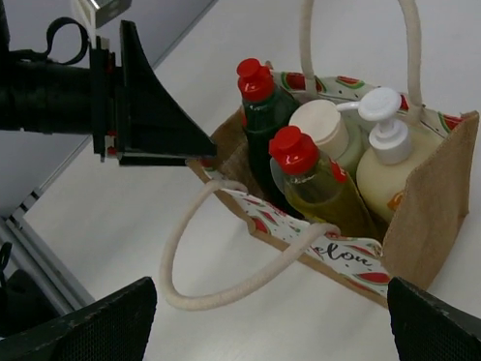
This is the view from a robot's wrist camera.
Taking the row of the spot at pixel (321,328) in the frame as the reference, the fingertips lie above it.
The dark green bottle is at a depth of 0.330 m.
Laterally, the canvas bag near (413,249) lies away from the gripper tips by 0.112 m right.
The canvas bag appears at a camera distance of 0.306 m.
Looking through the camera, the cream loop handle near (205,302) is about 0.258 m away.
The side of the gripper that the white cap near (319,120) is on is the right.
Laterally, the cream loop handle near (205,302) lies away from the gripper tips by 0.047 m left.
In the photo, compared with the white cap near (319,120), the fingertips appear lower.
